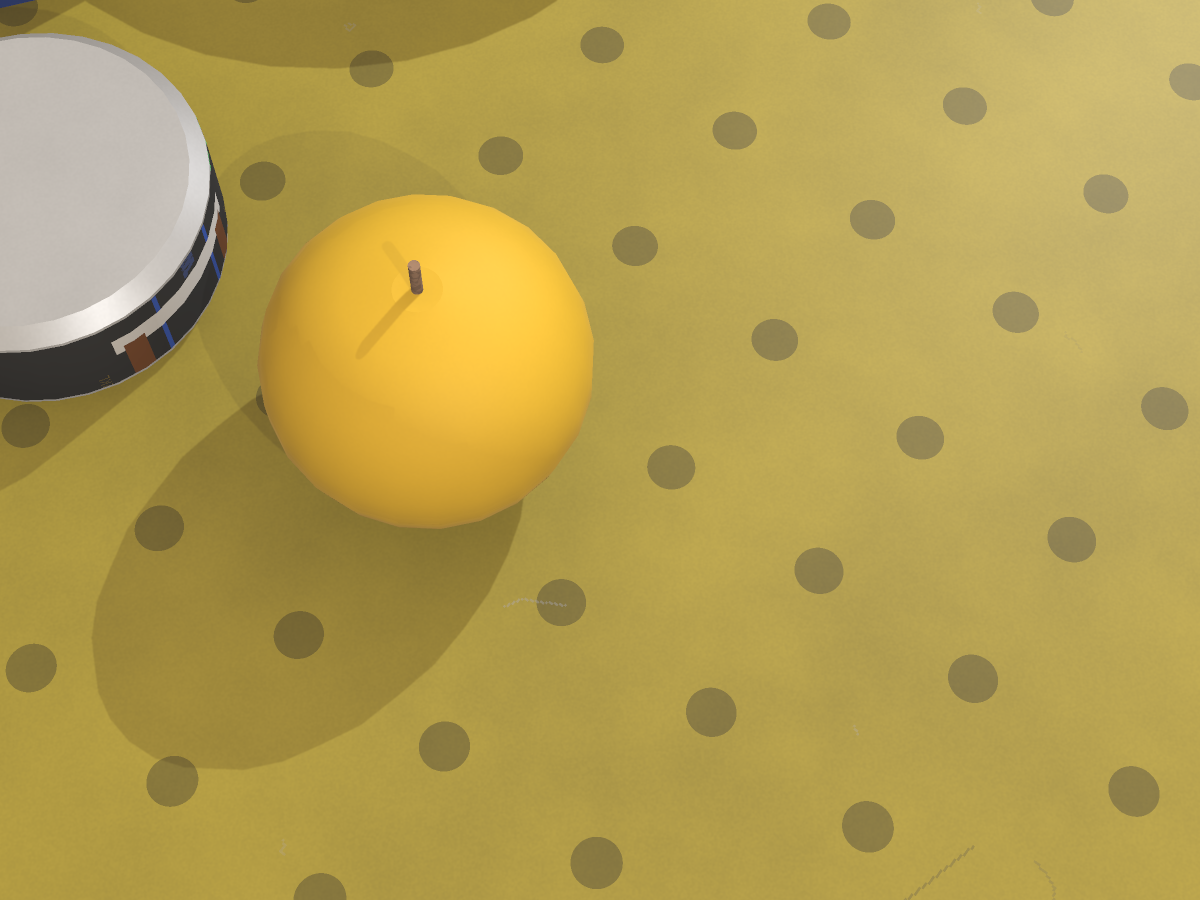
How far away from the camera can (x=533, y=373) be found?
0.407 meters

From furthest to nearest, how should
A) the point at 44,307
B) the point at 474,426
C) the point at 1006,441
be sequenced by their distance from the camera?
the point at 1006,441 > the point at 44,307 > the point at 474,426

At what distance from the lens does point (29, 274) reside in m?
0.440

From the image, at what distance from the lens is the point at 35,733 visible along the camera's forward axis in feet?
1.423

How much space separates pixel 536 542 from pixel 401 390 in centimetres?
6.9

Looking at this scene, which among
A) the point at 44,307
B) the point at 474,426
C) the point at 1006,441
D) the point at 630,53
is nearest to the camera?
the point at 474,426

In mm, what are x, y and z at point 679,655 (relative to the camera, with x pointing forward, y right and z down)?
(444, 18, 47)

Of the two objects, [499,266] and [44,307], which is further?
[44,307]

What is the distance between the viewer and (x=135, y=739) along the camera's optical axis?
0.434 metres

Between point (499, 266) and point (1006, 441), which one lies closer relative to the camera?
point (499, 266)

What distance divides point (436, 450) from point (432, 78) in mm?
139

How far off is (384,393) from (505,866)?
10.7 centimetres

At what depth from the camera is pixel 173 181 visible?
0.450m

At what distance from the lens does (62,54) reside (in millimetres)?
463

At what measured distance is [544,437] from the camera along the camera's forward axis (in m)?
0.415

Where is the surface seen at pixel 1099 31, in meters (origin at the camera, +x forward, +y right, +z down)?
(0.513, 0.131, -0.110)

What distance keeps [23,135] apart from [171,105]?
35mm

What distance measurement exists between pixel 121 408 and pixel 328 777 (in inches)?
4.09

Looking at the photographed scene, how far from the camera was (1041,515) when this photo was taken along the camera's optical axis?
1.506ft

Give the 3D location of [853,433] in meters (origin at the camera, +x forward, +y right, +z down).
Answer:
(0.466, 0.060, -0.004)

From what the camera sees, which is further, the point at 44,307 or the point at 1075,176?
the point at 1075,176

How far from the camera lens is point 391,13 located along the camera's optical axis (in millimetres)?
511

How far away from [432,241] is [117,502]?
4.18 inches
